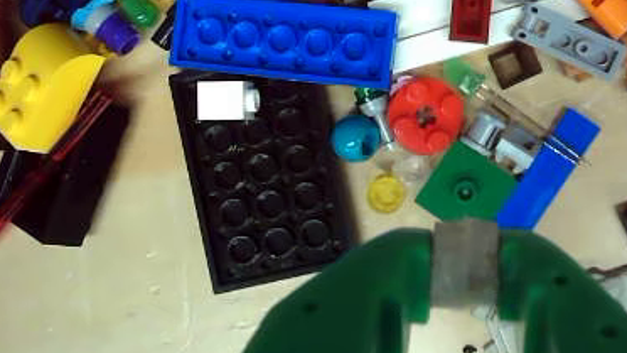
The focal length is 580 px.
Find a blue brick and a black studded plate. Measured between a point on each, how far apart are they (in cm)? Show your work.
Blue brick: at (225, 32), depth ≈ 18.0 cm
Black studded plate: at (267, 181), depth ≈ 17.8 cm
Gap in the image plane ≈ 4.7 cm
Depth gap = 18.0 - 17.8 = 0.2 cm
Total distance = √(gap in the image plane² + depth gap²) = √(4.7² + 0.2²) = 4.7 cm
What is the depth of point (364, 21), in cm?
17.2
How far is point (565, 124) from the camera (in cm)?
16.5
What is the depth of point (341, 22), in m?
0.174
